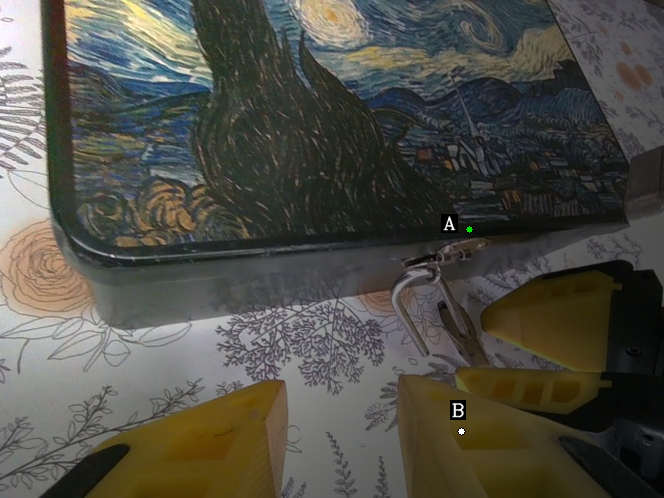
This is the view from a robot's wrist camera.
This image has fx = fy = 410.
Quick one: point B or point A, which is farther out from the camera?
point A
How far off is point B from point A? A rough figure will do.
roughly 8 cm
